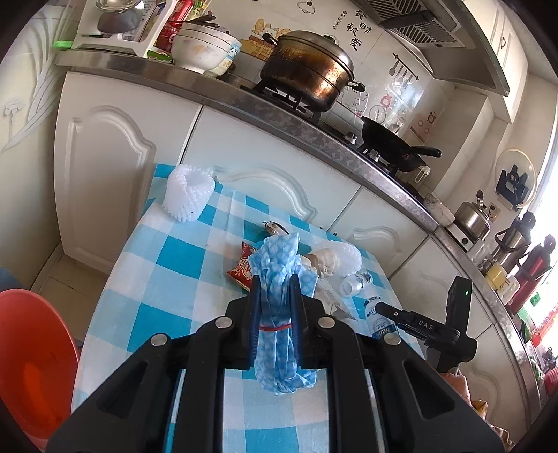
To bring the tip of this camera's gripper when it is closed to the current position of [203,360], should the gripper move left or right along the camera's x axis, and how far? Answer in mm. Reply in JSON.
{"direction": "left", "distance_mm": 24}

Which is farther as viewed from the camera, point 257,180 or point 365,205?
point 365,205

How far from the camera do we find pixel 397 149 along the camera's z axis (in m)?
0.619

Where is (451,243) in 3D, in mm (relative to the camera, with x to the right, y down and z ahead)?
(597, 55, 545)

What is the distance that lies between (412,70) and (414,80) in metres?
0.058

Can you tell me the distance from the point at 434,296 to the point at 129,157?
97.3 centimetres

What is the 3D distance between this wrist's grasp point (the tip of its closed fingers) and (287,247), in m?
0.024

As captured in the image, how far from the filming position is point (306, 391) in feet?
0.613

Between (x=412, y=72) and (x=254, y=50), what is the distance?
2.661 ft

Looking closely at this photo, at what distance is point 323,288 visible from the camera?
0.278m

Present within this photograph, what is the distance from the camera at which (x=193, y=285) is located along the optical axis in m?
0.228

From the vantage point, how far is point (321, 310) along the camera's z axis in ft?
0.297

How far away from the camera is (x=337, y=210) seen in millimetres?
539

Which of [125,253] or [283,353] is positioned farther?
[125,253]

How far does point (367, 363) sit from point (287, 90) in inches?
24.10

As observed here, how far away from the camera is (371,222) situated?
0.579 meters

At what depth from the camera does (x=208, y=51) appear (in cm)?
29.4

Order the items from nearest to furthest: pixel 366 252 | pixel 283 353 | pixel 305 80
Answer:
pixel 283 353
pixel 305 80
pixel 366 252

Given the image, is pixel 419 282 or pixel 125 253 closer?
pixel 125 253

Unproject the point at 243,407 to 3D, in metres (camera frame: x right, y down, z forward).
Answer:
(-0.030, 0.168, 0.145)

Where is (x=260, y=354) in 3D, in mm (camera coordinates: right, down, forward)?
(-9, 72, 105)

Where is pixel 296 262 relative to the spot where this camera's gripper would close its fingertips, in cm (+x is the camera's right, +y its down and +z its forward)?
(1.3, -1.2, 0.3)

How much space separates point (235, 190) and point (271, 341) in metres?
0.396

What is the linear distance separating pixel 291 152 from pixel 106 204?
0.490 meters

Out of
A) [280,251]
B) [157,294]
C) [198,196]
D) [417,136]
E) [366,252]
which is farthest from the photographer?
[417,136]

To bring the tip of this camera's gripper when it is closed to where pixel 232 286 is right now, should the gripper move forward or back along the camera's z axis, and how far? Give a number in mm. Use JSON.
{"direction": "forward", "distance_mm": 128}

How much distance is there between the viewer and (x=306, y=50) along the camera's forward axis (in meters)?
0.419
